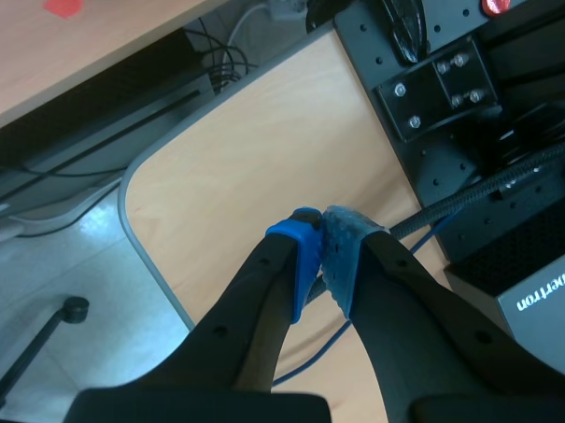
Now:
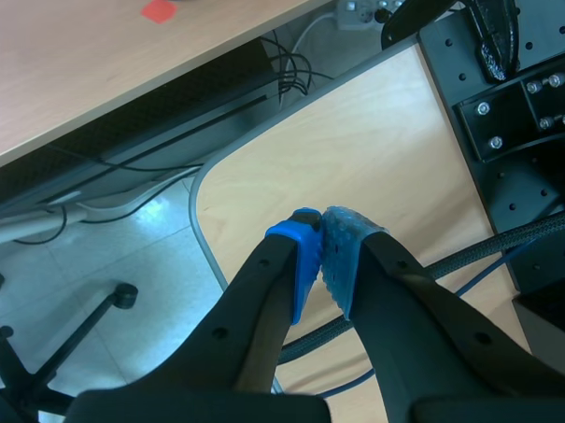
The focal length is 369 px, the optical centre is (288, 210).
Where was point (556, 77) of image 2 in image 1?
[459, 57]
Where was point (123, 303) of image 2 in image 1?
[74, 318]
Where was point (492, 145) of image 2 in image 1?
[411, 124]
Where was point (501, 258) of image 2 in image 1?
[430, 230]
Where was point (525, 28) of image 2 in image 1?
[431, 12]
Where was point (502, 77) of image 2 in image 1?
[415, 60]
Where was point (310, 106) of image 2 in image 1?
[234, 98]
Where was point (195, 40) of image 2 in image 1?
[108, 35]
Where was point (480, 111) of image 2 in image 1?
[397, 93]
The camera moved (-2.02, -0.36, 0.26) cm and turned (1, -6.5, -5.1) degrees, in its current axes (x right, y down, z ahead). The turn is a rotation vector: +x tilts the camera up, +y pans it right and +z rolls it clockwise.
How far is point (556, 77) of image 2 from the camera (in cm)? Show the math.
In image 1: (459, 57)
Lens distortion: small
Without the rotation = (459, 57) rotated by (-1, 6.5, 5.1) degrees = (525, 74)
Shift in x = 525 - 556 = -31 px
Pixels from centre = 525 - 288 = 237 px
Depth = (focal length * move right - pixels from centre * move ahead) / shift = (369 * (-2.02) - 237 * 0.26) / (-31) = (-745.38 - 61.62) / (-31) = -807 / (-31) = 26.0 cm
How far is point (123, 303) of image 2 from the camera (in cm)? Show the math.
In image 1: (74, 318)
Lens distortion: small
Without the rotation = (74, 318) rotated by (-1, 6.5, 5.1) degrees = (117, 302)
Shift in x = 117 - 123 = -6 px, too small to triangulate
Depth by eye: about 97.9 cm
